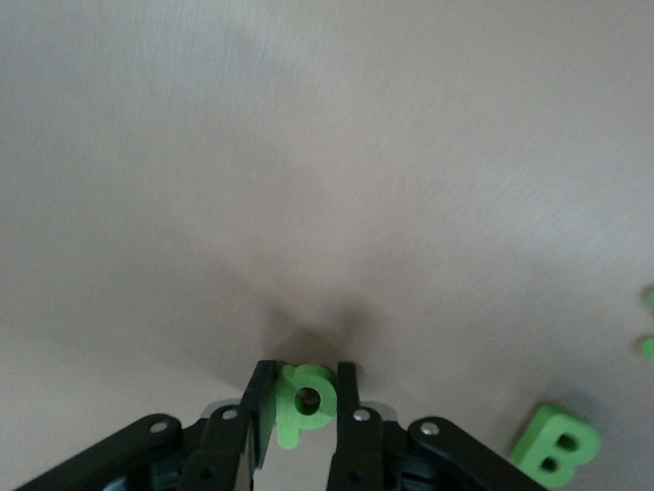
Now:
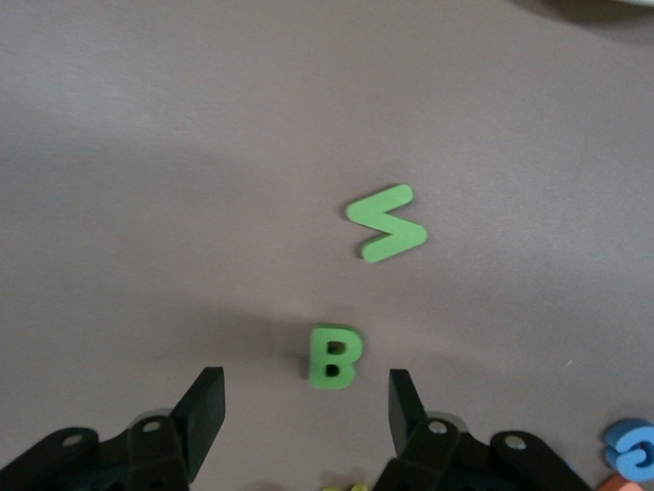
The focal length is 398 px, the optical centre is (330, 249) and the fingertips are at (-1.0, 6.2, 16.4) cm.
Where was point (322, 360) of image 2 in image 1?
[545, 450]
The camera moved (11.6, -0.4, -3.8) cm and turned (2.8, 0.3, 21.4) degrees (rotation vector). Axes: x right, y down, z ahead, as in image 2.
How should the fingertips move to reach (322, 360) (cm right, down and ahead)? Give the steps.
In image 1: (545, 450)
Lens distortion: small
Without the rotation = (545, 450) rotated by (-2.8, -0.3, -21.4) degrees = (610, 379)
Shift in x = 610 - 322 = 288 px
Pixels from centre = 610 - 330 = 280 px
Depth = (focal length * move right - pixels from centre * move ahead) / shift = (398 * 11.6 - 280 * (-3.8)) / 288 = (4616.8 - (-1064)) / 288 = 5680.8 / 288 = 19.7 cm
Right of the camera = (x - centre x) * depth / focal length = (322 - 330) * 19.7 / 398 = -0.4 cm
Down from the camera = (y - centre y) * depth / focal length = (360 - 249) * 19.7 / 398 = 5.5 cm
Offset = (right, down, depth) - fingertips = (-0.4, 5.5, 19.7) - (-1.0, 6.2, 16.4) = (0.6, -0.7, 3.3) cm
If I closed now, would that point be between the fingertips? no
